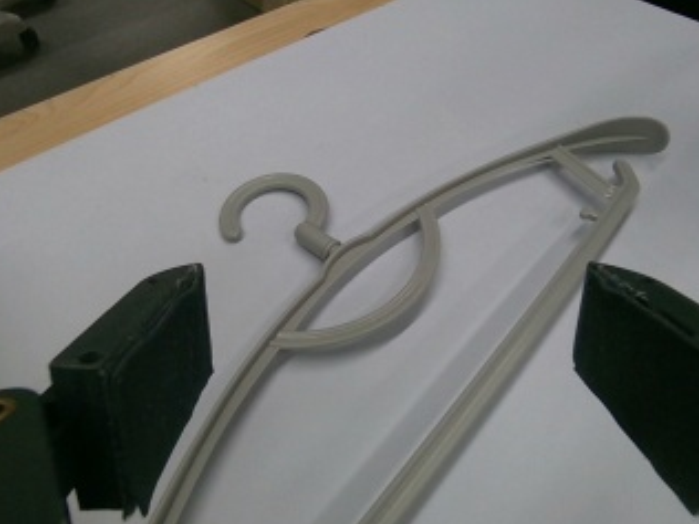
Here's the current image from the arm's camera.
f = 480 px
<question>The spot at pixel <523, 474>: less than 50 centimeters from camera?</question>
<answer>Yep</answer>
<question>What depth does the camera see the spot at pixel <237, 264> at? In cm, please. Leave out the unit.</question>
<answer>26.5</answer>
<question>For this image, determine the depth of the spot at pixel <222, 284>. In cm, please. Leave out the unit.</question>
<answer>25.7</answer>
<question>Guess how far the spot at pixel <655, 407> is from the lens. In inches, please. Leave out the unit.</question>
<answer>2.9</answer>
